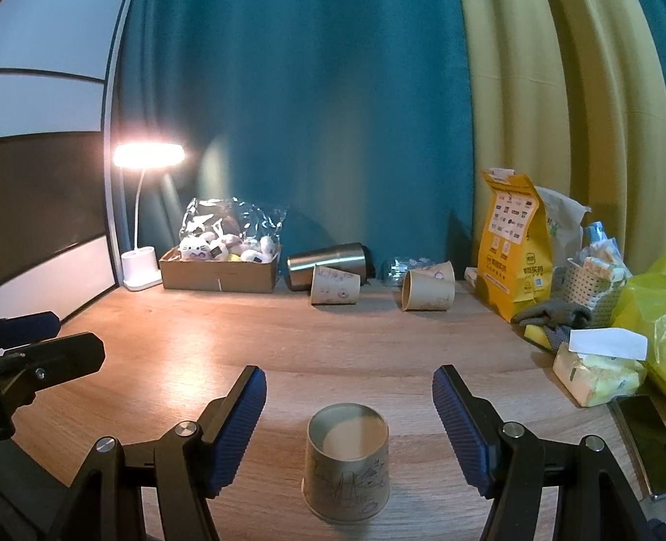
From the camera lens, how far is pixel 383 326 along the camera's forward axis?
0.47 meters

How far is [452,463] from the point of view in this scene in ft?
0.71

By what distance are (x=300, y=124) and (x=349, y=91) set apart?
0.12 metres

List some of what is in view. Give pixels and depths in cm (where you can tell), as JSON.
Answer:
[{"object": "steel flask", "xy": [327, 263]}, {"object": "brown paper cup", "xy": [346, 463], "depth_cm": 15.2}, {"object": "orange bag", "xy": [515, 253], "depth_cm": 43.5}, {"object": "phone", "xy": [652, 439]}, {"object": "lamp", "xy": [141, 263], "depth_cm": 60.0}, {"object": "wooden table", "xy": [354, 346], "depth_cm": 41.4}]

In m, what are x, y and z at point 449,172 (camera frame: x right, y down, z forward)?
(0.251, -0.218, 0.603)

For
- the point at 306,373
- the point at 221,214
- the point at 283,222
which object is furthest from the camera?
the point at 283,222

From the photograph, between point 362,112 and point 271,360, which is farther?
point 362,112

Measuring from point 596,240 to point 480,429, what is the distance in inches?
20.95

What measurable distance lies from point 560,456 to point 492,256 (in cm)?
51.7

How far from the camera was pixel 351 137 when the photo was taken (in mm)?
587

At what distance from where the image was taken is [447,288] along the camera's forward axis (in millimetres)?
494

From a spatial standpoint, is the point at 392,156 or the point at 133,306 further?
the point at 392,156

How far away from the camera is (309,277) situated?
578 millimetres

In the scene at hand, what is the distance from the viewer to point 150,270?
623 millimetres

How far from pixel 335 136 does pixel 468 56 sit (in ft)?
1.21

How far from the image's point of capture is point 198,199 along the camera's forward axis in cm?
62.8

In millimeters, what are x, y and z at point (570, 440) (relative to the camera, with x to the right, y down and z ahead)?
(248, 175, 204)

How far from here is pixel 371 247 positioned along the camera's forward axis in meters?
0.67
